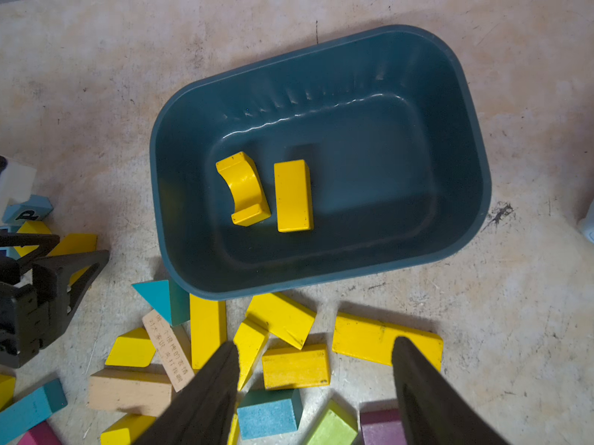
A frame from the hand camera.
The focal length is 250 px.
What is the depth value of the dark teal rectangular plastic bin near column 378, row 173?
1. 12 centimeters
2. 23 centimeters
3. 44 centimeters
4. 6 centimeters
2. 23 centimeters
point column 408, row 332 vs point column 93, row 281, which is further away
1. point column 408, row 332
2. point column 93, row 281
2. point column 93, row 281
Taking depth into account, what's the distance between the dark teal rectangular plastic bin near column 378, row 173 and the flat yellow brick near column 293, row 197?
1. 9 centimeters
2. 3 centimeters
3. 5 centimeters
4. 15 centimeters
1. 9 centimeters
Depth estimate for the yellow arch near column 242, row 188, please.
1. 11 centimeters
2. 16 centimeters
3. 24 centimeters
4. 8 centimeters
3. 24 centimeters
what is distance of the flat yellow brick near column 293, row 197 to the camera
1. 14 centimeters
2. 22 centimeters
2. 22 centimeters
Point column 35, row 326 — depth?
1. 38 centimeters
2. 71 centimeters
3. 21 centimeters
3. 21 centimeters
